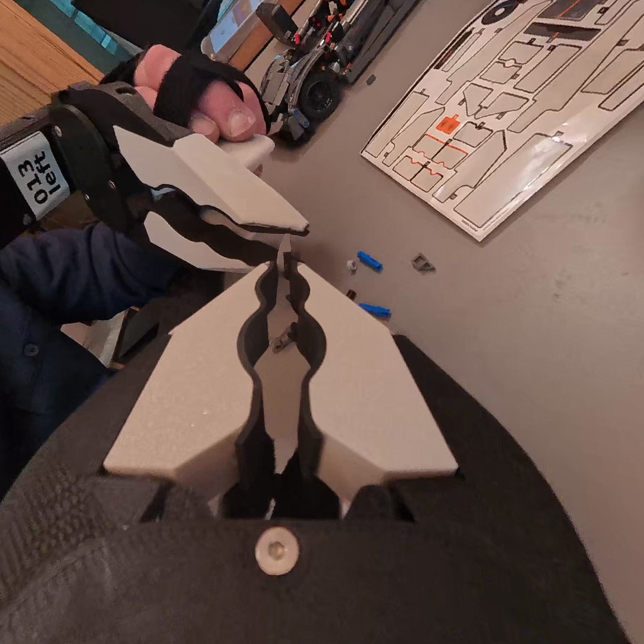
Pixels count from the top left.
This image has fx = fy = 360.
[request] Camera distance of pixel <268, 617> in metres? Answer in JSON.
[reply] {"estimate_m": 0.045}
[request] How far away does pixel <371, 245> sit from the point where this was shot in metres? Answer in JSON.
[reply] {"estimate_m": 0.265}
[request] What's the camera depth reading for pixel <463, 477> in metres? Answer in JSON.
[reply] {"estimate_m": 0.068}
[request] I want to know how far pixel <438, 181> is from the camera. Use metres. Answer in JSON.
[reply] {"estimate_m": 0.241}
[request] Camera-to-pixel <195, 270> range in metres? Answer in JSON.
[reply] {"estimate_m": 0.402}
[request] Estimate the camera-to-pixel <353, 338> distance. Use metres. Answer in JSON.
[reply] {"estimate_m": 0.096}
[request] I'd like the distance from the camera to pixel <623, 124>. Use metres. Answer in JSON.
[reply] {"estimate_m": 0.189}
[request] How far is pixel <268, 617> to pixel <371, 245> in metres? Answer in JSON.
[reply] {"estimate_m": 0.241}
